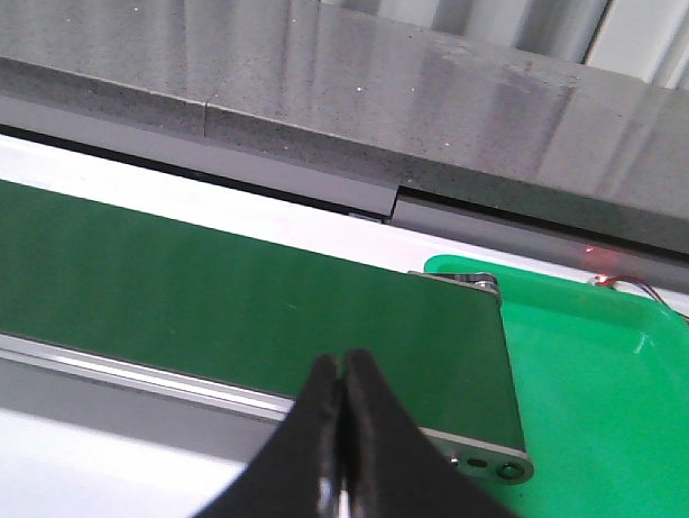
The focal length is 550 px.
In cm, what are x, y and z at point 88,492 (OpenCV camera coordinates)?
(-15.2, 13.8, 33.2)

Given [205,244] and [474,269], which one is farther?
[474,269]

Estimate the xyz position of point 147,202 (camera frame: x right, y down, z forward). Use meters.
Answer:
(-0.206, -0.059, 0.577)

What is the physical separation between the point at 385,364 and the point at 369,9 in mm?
894

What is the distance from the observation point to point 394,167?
0.595 metres

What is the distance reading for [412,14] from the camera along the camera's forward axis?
1053mm

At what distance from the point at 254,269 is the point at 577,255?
39.9cm

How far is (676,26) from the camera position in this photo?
1011 millimetres

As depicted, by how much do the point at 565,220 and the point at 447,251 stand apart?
0.129 metres

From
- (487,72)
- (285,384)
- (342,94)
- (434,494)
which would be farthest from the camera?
(487,72)

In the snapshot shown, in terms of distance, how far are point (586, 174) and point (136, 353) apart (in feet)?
1.697

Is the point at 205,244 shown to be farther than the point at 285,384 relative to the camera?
Yes

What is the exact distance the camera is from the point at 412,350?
1.259 feet

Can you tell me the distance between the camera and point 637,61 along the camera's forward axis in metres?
1.064

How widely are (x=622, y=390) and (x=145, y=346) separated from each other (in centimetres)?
40.3

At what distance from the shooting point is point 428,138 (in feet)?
2.061

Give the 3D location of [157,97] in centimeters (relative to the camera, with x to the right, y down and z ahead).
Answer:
(-19.8, -17.1, 58.1)

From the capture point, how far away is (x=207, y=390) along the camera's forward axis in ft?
1.087

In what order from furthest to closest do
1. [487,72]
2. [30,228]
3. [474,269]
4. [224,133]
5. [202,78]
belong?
[487,72] → [202,78] → [224,133] → [474,269] → [30,228]

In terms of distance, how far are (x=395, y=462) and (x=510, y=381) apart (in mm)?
325

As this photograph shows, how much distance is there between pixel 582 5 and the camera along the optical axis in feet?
3.368

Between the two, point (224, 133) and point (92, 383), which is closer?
point (92, 383)

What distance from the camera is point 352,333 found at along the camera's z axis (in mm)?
386
